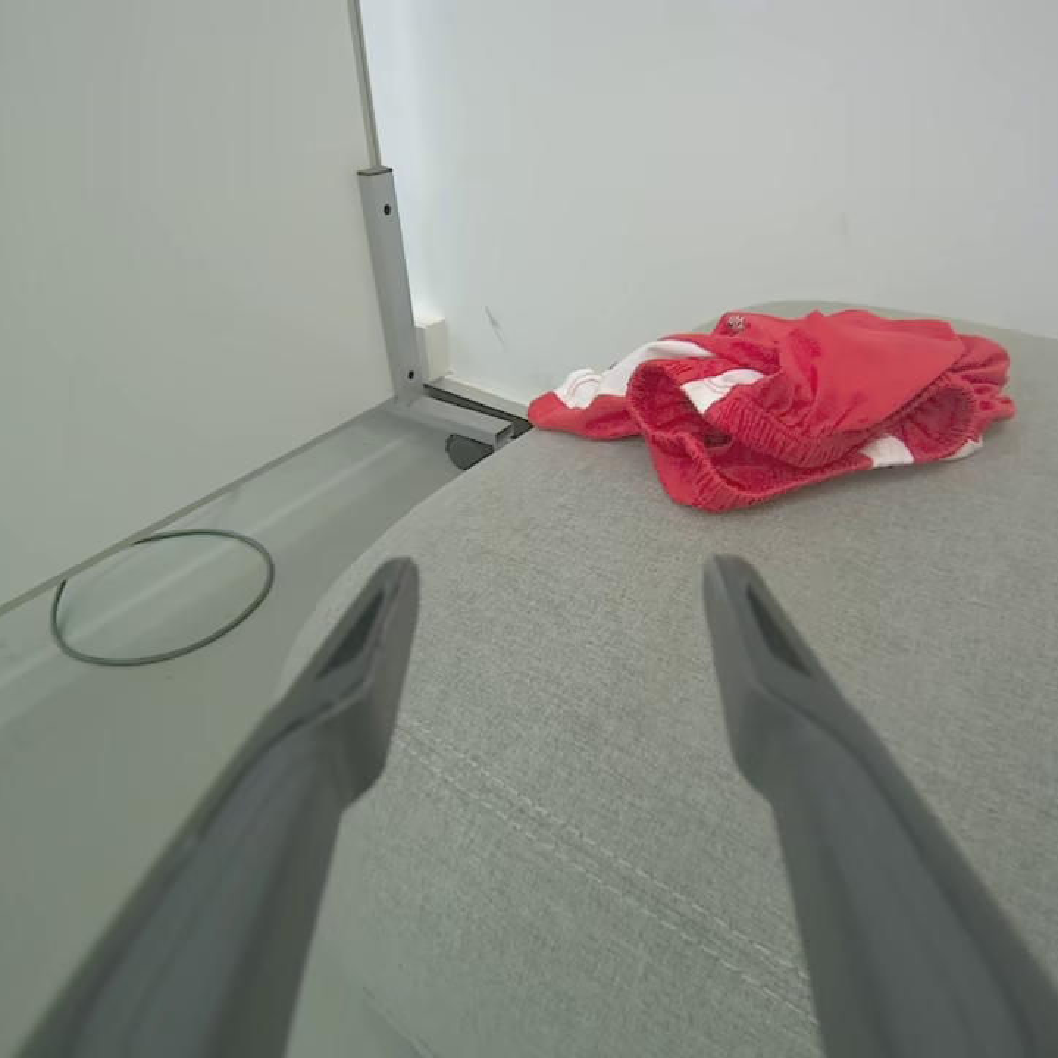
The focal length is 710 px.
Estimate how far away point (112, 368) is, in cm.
68.5
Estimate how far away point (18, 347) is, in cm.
61.4
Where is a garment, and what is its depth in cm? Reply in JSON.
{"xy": [776, 401], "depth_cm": 28.4}
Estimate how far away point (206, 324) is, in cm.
75.2
